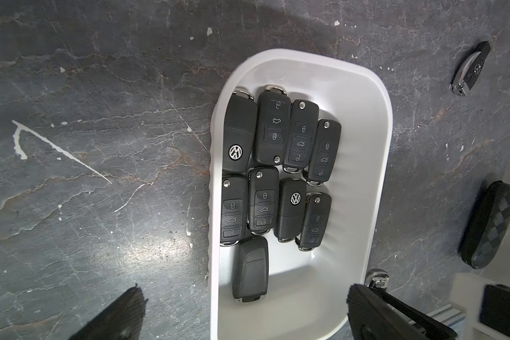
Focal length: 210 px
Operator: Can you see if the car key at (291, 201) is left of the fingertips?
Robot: no
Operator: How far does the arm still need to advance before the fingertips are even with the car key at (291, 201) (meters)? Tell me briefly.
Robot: Still 0.13 m.
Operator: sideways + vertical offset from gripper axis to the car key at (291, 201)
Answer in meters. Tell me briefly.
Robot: You'd move 0.05 m to the right and 0.03 m down.
